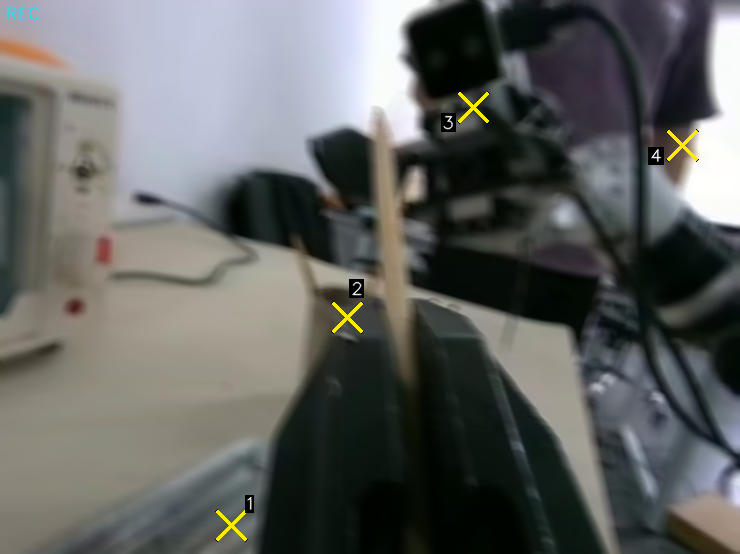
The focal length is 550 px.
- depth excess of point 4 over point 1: 0.705 m
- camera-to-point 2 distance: 0.083 m
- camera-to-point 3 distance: 0.251 m
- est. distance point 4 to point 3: 0.869 m
